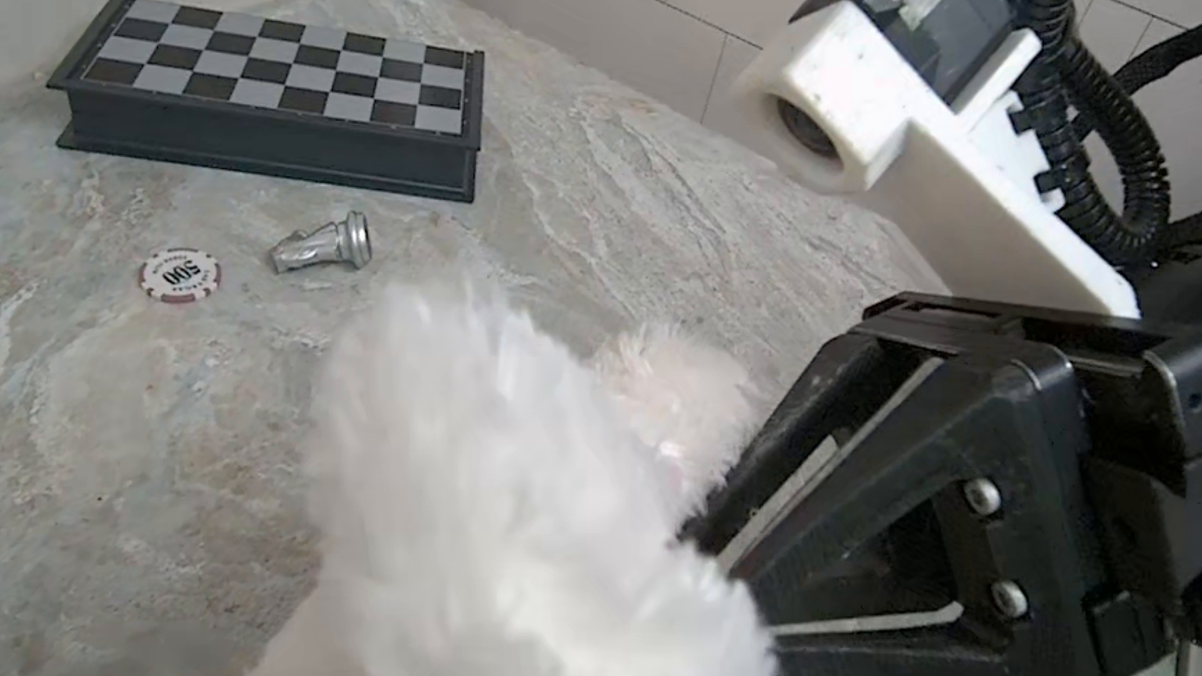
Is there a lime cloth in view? Nope.
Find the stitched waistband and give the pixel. I can't find the stitched waistband in this picture.
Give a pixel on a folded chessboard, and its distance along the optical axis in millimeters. (278, 100), 566 millimeters
